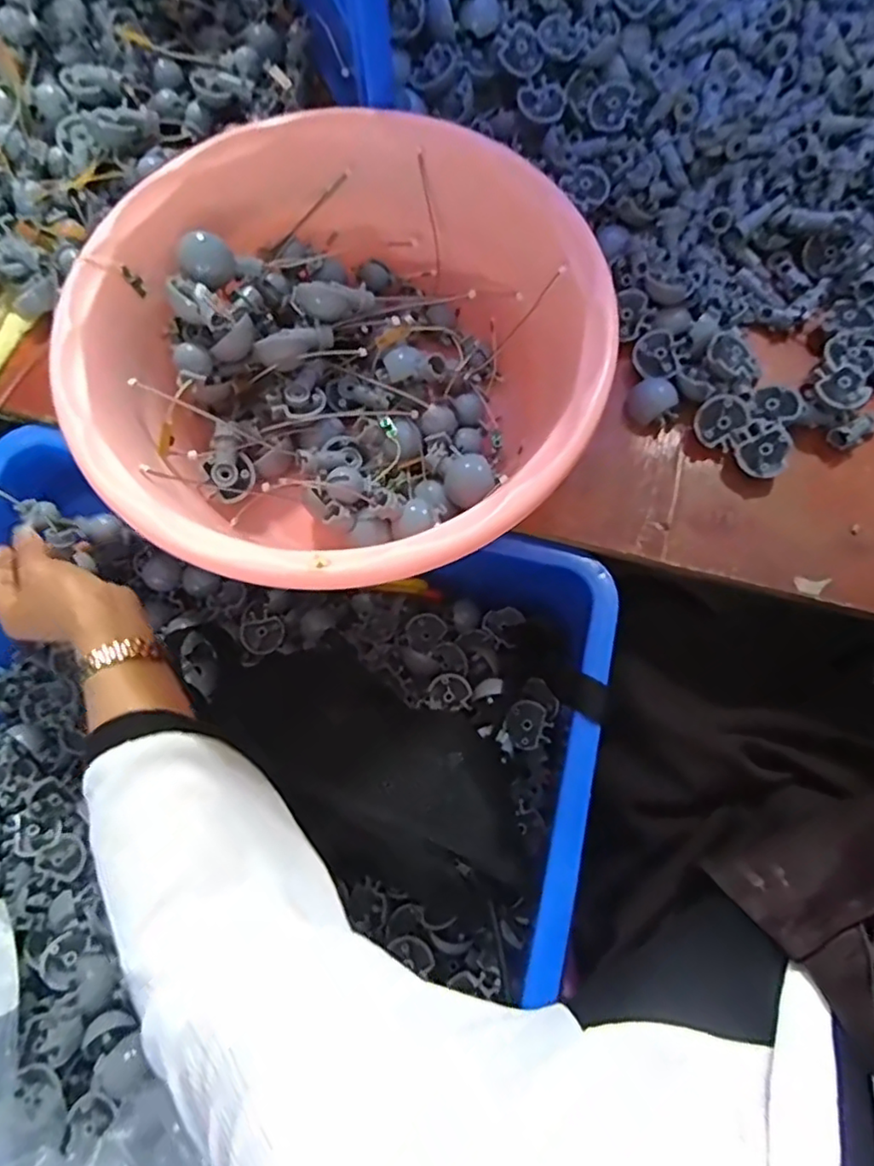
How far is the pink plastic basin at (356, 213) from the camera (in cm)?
42.0
